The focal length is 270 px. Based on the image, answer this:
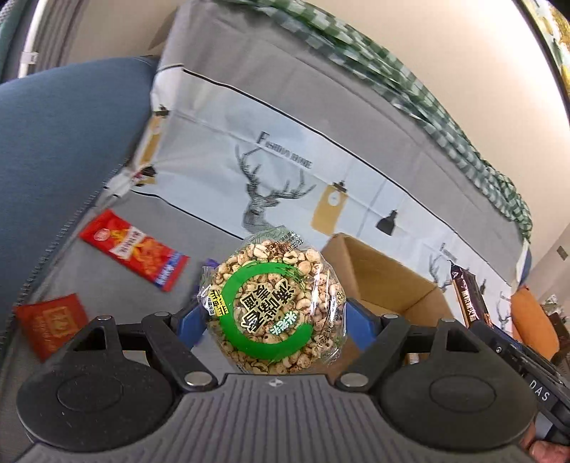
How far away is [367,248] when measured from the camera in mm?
388

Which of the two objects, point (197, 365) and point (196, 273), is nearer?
point (197, 365)

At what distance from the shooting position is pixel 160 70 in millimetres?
352

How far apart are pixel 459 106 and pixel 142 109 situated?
931 mm

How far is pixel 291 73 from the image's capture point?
0.470 metres

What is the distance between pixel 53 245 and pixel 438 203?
2.770ft

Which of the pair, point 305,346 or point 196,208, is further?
point 196,208

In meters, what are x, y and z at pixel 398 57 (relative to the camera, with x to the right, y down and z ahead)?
(0.356, -0.532, 0.587)

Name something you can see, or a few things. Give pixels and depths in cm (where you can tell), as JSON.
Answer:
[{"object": "open cardboard box", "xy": [388, 281], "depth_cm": 43.8}, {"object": "round clear-wrapped puffed-grain cake", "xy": [272, 306]}, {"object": "gray sofa seat", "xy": [106, 270], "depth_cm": 26.6}, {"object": "red square packet", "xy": [49, 326]}, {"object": "blue armrest", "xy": [60, 150], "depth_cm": 17.5}, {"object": "red-orange sachet", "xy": [135, 255], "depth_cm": 29.8}]

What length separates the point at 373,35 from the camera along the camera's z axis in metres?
0.548

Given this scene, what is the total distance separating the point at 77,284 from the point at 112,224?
10.2cm

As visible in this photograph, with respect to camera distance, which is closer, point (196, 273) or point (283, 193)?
point (196, 273)

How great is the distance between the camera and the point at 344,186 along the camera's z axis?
1.932 ft

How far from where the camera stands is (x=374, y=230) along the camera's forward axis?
63.3 cm

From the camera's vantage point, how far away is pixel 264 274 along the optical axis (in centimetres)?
13.3

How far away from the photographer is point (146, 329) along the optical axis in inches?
3.21

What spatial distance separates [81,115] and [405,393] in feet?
1.100

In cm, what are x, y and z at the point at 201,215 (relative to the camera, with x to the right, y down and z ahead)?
(-13.0, -3.8, 43.3)
